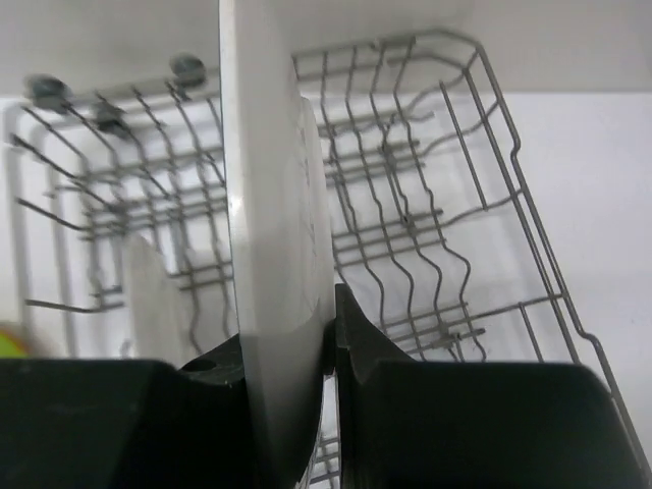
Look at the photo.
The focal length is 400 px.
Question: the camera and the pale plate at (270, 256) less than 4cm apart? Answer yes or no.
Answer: no

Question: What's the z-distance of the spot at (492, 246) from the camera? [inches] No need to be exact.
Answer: 17in

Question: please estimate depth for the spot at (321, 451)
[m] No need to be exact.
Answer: 0.37m

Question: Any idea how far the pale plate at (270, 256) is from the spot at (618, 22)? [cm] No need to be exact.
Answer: 48cm

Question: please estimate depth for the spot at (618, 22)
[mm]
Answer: 385mm

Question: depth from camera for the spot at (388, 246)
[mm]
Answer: 431mm

